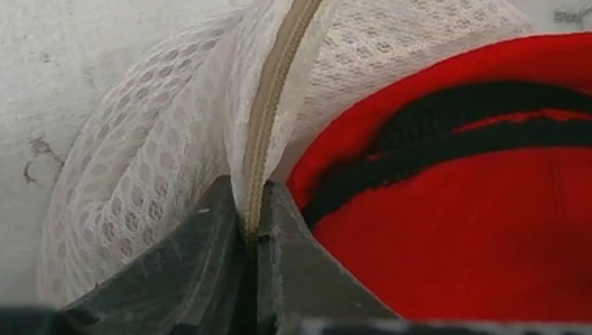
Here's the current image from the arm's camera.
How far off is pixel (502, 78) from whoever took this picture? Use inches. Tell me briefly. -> 5.9in or so.
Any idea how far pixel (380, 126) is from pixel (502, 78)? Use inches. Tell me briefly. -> Around 1.1in, point to point.
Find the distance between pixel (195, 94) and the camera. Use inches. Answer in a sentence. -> The depth is 5.6in.
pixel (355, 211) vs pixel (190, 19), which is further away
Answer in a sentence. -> Pixel (190, 19), it's more distant.
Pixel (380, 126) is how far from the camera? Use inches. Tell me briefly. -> Depth: 5.9in.
